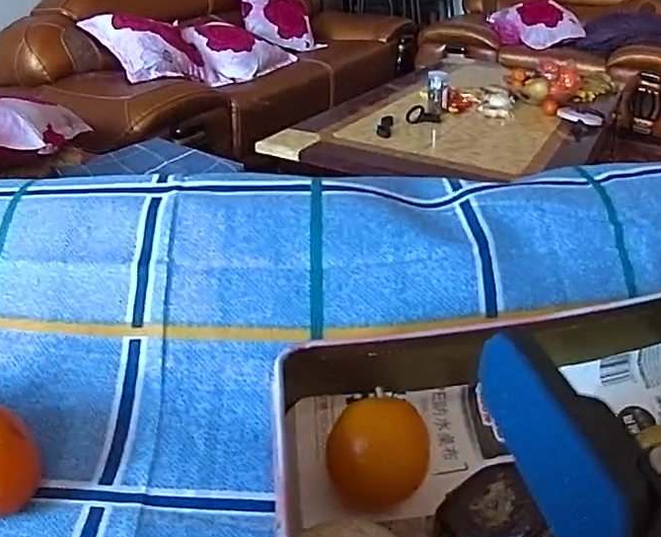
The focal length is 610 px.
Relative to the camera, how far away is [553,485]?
0.091 metres

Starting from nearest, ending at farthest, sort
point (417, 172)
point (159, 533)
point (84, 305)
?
point (159, 533) → point (84, 305) → point (417, 172)

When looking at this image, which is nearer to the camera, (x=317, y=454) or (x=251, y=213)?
(x=317, y=454)

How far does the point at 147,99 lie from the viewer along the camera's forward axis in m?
1.835

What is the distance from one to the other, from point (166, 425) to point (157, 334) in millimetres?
42

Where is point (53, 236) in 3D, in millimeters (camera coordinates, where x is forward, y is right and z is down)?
(273, -134, -13)

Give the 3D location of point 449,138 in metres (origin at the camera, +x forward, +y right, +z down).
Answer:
(1.504, 0.310, -0.321)

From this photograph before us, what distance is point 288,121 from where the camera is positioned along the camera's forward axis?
234.1cm

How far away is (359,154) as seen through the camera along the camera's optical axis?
141.6cm

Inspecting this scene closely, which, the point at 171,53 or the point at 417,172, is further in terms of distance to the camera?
the point at 171,53

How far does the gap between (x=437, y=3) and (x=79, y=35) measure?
2.516m

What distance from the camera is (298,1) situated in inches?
118.79

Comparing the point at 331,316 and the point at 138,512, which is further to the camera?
the point at 331,316

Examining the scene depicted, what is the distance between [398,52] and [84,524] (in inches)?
128.35

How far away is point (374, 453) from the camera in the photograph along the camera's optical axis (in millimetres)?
191

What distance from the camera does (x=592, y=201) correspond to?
0.296 metres

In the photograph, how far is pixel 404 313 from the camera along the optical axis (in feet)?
0.876

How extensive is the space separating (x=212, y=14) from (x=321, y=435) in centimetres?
281.9

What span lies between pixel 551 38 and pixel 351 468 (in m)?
3.220

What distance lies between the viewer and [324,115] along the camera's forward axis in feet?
5.589

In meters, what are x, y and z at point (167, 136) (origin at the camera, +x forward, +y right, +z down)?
(1.841, -0.519, -0.416)

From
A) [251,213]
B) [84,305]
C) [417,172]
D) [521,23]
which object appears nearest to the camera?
[84,305]

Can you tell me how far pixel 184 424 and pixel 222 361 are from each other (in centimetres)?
3.2
